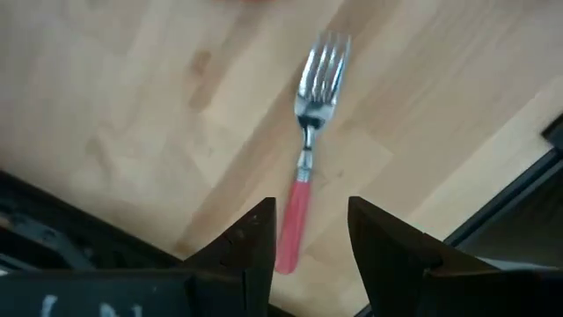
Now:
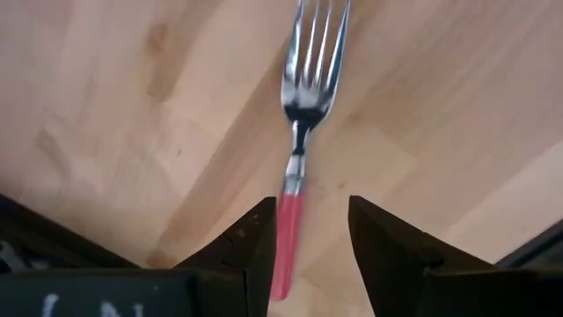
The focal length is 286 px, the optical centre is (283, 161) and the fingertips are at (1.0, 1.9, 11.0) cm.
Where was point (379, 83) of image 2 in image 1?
[367, 96]
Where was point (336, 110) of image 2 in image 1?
[335, 117]
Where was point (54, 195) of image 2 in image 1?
[97, 194]
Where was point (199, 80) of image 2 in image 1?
[231, 95]
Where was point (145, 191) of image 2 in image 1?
[179, 185]
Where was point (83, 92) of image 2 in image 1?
[133, 105]
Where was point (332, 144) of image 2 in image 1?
[333, 143]
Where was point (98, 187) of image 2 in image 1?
[138, 183]
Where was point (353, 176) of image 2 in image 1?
[348, 167]
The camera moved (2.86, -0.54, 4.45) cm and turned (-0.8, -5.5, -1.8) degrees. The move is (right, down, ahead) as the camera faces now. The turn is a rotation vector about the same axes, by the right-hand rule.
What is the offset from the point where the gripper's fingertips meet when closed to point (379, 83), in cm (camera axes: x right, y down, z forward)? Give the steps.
Match in image 1: (367, 96)
Lens distortion: small
With the camera's turn undone = (367, 96) rotated by (0.8, 5.5, 1.8) degrees = (400, 93)
Disparity in x = 400 - 379 = 21 px
Pixels from centre = 400 - 283 = 117 px
Depth = (focal length * move right - pixels from centre * move ahead) / disparity = (286 * 2.86 - 117 * 4.45) / 21 = (817.96 - 520.65) / 21 = 297.31 / 21 = 14.2 cm
Right of the camera = (x - centre x) * depth / focal length = (379 - 283) * 14.2 / 286 = 4.8 cm
Down from the camera = (y - centre y) * depth / focal length = (83 - 161) * 14.2 / 286 = -3.9 cm
Offset = (right, down, depth) - fingertips = (4.8, -3.9, 14.2) - (1.0, 1.9, 11.0) = (3.8, -5.8, 3.2) cm
Would closing now pinch that exact spot? no
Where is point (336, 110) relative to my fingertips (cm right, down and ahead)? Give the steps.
Match in image 1: (335, 117)
Lens distortion: small
With the camera's turn undone = (335, 117) rotated by (0.8, 5.5, 1.8) degrees = (366, 114)
Disparity in x = 366 - 336 = 30 px
Pixels from centre = 366 - 283 = 83 px
Depth = (focal length * move right - pixels from centre * move ahead) / disparity = (286 * 2.86 - 83 * 4.45) / 30 = (817.96 - 369.35) / 30 = 448.61 / 30 = 15.0 cm
Right of the camera = (x - centre x) * depth / focal length = (336 - 283) * 15.0 / 286 = 2.8 cm
Down from the camera = (y - centre y) * depth / focal length = (110 - 161) * 15.0 / 286 = -2.7 cm
Offset = (right, down, depth) - fingertips = (2.8, -2.7, 15.0) - (1.0, 1.9, 11.0) = (1.8, -4.6, 4.0) cm
Would closing now pinch that exact spot? no
